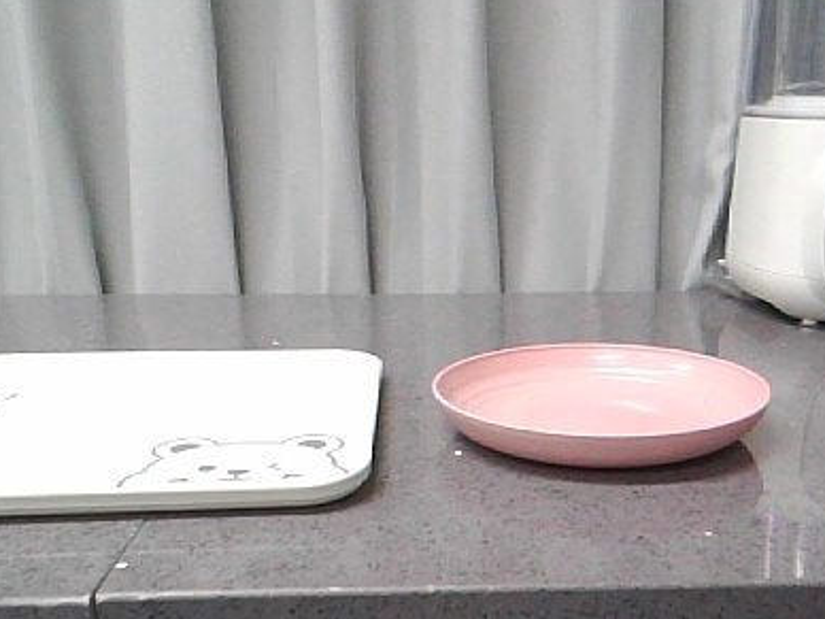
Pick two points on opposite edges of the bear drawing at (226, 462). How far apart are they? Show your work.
True size: about 9.8 cm
Opposite edges: (147, 465), (334, 459)
Size in the image = sqrt((334 - 147)^2 + (465 - 459)^2) = 187 px
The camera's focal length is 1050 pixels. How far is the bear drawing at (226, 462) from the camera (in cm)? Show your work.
Distance = focal length * true size / size in the image = 1050 * 9.8 / 187 = 55.0 cm
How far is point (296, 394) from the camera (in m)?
0.683
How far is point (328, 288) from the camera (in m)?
1.032
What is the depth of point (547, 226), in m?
1.038
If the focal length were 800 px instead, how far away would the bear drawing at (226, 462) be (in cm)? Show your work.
Distance = focal length * true size / size in the image = 800 * 9.8 / 187 = 41.9 cm
